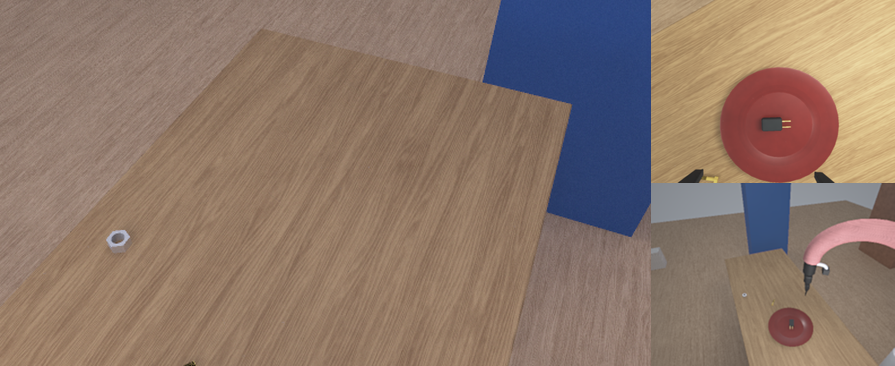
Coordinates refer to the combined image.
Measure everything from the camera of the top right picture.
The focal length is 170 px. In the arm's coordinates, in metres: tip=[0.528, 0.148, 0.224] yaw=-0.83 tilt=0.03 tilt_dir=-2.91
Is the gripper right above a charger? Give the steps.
Charger: pixel (773, 124)
Going straight down, the gripper lands at: (763, 100)
Offset right in the picture ≈ 0.022 m
Offset up in the picture ≈ -0.047 m
Picture right, in the arm's axes = (cos(yaw), sin(yaw)) = (cos(-0.83), sin(-0.83)) = (0.675, -0.738)
Picture up, in the arm's axes = (-sin(yaw), cos(yaw)) = (0.738, 0.675)
Move = offset right * picture right + offset up * picture up = 0.022 * (0.675, -0.738) + (-0.047) * (0.738, 0.675) = (-0.020, -0.048) m
Target = tip + move = (0.528, 0.148) + (-0.020, -0.048) = (0.508, 0.100) m
Length of the move = sqrt((-0.020)^2 + (-0.048)^2) = 0.052 m
Lined up (within 0.02 m)? 0.052 >= 0.02, so no
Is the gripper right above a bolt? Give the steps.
Bolt: pixel (710, 179)
Going straight down, the gripper lands at: (763, 100)
Offset right in the picture ≈ -0.110 m
Offset up in the picture ≈ -0.181 m
Picture right, in the arm's axes = (cos(yaw), sin(yaw)) = (cos(-0.83), sin(-0.83)) = (0.675, -0.738)
Picture up, in the arm's axes = (-sin(yaw), cos(yaw)) = (0.738, 0.675)
Move = offset right * picture right + offset up * picture up = -0.110 * (0.675, -0.738) + (-0.181) * (0.738, 0.675) = (-0.208, -0.041) m
Target = tip + move = (0.528, 0.148) + (-0.208, -0.041) = (0.320, 0.107) m
Length of the move = sqrt((-0.208)^2 + (-0.041)^2) = 0.212 m
Lined up (within 0.02 m)? 0.212 >= 0.02, so no
